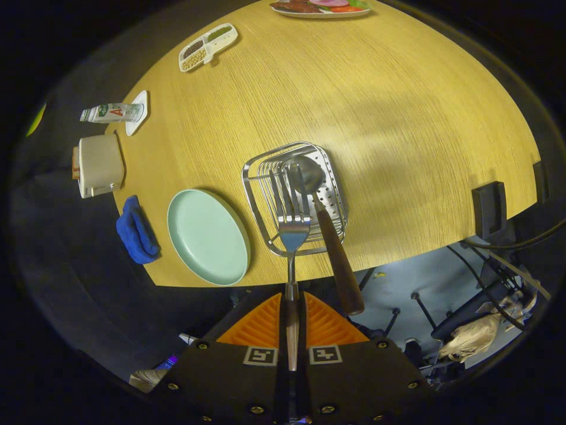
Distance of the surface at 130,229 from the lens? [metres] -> 0.382 metres
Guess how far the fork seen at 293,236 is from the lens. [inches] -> 5.7 inches
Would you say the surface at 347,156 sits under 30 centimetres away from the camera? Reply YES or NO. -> YES
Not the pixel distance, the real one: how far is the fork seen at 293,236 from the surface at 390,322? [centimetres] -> 130.3 centimetres
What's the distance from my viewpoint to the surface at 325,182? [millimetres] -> 234 millimetres
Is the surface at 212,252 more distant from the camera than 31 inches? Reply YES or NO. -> NO
